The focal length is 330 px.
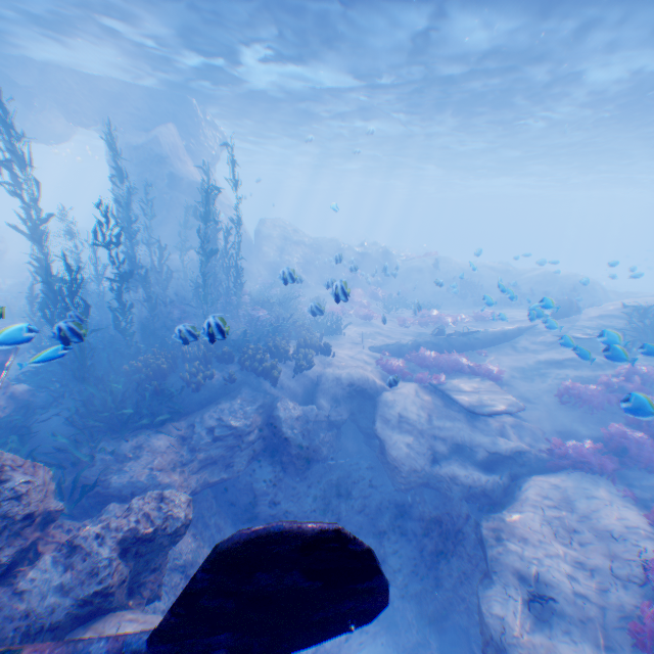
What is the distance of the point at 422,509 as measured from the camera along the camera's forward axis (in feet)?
32.9

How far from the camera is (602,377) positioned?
440 inches

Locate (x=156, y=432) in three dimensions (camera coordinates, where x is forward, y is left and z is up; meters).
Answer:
(8.71, 4.53, -2.82)

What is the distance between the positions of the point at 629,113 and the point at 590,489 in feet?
74.2

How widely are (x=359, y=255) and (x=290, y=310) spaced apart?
10888mm

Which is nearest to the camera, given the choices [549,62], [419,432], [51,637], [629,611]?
[51,637]

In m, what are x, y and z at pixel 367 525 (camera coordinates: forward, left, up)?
(11.50, -1.42, -6.99)

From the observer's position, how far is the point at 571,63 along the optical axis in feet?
45.9

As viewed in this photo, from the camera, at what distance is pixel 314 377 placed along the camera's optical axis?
12.1 meters

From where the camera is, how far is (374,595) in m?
2.96

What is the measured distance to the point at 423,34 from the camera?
495 inches

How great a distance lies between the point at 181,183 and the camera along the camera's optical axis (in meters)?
19.2

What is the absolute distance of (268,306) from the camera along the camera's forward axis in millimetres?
16047

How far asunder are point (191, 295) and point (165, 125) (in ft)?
39.1

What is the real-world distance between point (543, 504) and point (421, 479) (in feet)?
9.93

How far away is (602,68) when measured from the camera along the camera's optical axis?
14.2 meters

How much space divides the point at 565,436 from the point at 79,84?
28.7 meters

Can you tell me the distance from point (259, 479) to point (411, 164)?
4019 cm

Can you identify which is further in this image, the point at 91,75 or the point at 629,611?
the point at 91,75

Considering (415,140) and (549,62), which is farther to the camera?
(415,140)

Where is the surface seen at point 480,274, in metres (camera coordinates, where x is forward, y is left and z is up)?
(26.16, -12.30, 4.21)

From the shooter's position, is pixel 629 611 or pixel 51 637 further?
pixel 629 611

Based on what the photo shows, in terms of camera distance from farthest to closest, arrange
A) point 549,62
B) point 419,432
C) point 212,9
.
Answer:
1. point 549,62
2. point 212,9
3. point 419,432
